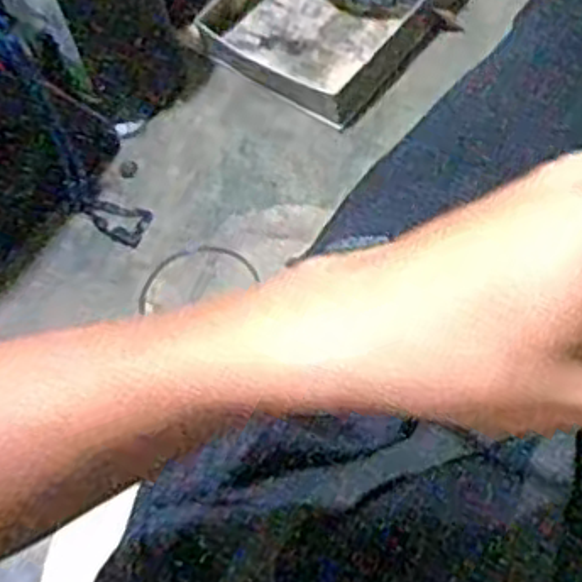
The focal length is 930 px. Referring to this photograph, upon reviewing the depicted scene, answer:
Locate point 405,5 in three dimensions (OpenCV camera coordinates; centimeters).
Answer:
(12.8, -32.0, 101.5)

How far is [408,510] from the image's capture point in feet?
1.46

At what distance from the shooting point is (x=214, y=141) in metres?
0.99

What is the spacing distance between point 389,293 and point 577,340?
53mm

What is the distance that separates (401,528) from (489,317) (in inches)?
8.57

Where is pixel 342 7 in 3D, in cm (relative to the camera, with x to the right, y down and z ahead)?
(5.9, -32.7, 104.9)

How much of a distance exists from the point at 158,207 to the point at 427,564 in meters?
0.59

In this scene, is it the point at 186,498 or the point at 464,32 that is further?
the point at 464,32

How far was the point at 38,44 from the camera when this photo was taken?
2.965 ft

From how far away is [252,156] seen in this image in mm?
977

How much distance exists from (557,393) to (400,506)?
209 millimetres

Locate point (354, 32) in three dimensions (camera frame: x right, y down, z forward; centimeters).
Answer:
(7.1, -29.0, 102.5)

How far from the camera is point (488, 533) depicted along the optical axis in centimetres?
43.8

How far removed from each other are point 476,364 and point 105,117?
78.4cm

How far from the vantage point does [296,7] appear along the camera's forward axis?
1057 millimetres

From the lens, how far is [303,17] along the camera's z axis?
104.9 cm

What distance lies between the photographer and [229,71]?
1.03m

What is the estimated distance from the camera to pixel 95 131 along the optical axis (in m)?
0.96

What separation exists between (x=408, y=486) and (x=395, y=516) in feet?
0.05
